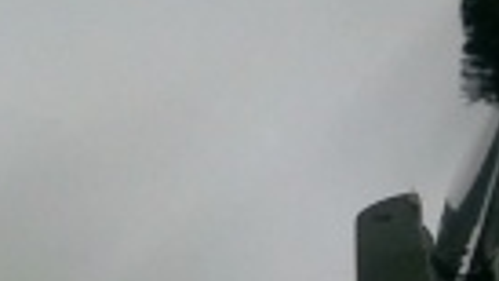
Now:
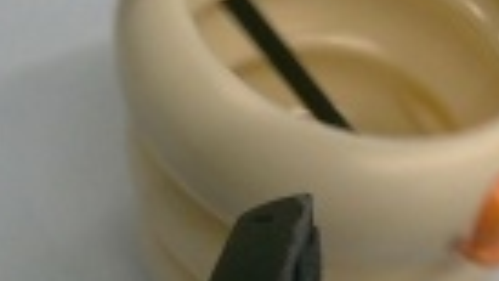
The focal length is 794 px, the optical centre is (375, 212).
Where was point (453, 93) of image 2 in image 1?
out of view
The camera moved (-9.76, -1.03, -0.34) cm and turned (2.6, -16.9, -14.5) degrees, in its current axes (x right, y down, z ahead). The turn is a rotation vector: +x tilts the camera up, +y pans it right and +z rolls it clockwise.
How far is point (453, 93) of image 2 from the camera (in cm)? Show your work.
Match in image 1: out of view, so can't triangulate
Estimated depth: about 20.4 cm
